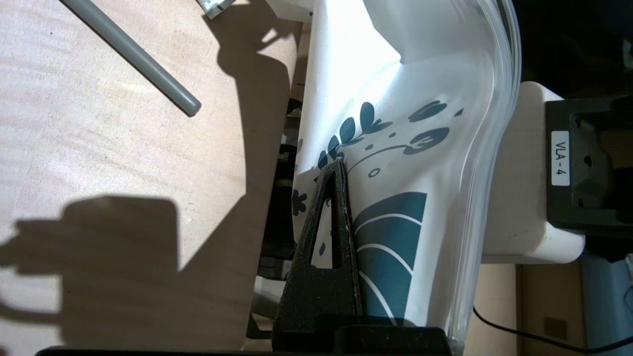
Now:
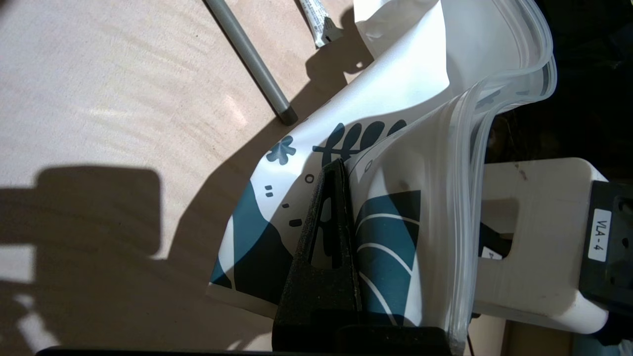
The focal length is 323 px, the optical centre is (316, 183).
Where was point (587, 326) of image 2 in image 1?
[565, 255]
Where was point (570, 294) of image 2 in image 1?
[540, 227]
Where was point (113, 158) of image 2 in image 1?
out of view
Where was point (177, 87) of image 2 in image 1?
[41, 96]
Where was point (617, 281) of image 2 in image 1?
[585, 203]
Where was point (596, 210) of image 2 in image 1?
[553, 133]
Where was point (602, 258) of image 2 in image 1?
[566, 182]
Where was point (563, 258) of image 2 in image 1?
[528, 191]
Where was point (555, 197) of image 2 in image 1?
[511, 129]
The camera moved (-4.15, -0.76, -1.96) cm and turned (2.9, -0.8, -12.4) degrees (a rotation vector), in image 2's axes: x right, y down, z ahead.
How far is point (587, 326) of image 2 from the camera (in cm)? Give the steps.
Match in image 1: (565, 255)
Lens distortion: small
Without the rotation = (565, 255) rotated by (-2.9, 0.8, 12.4) degrees = (553, 327)
Disparity in x = 553 - 587 = -34 px
Pixels from centre = 553 - 316 = 237 px
Depth = (focal length × move right - pixels from centre × move ahead) / disparity = (323 × (-4.15) - 237 × (-1.96)) / (-34) = (-1340.45 - (-464.52)) / (-34) = -875.93 / (-34) = 25.8 cm
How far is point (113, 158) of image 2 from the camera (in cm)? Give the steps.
Match in image 1: out of view, so can't triangulate
Estimated depth ≈ 15.8 cm
